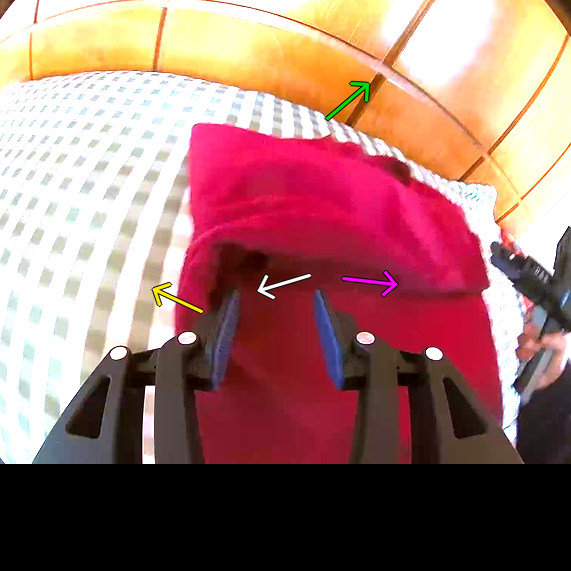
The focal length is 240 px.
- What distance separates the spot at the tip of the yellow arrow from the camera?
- 133 mm.
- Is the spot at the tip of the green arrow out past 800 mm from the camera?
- Nope.
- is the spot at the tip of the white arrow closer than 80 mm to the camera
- Nope.
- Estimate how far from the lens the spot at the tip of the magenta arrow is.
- 197 mm.
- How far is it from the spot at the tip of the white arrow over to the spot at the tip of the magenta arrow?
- 128 mm.
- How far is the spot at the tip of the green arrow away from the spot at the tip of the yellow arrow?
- 433 mm.
